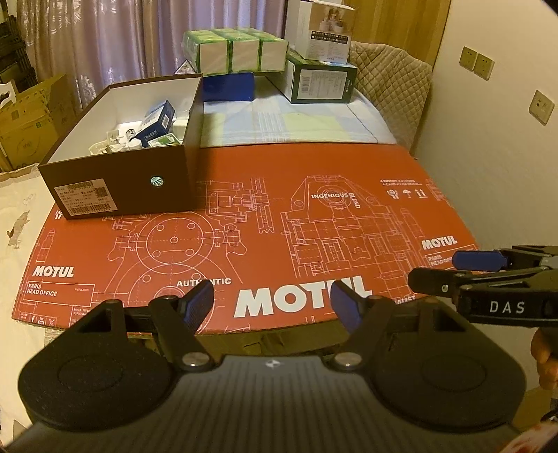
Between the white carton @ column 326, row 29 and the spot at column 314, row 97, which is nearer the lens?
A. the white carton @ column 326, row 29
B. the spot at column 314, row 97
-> A
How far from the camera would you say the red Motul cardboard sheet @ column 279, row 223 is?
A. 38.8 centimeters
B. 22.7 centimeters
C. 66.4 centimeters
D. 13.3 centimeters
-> A
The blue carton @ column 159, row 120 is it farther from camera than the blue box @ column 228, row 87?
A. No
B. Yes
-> A
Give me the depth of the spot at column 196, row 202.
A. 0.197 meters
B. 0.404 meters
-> B
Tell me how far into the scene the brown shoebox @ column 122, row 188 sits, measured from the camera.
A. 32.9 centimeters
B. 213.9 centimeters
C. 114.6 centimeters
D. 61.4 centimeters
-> A
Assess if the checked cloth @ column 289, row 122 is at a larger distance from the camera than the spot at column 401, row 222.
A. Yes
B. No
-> A
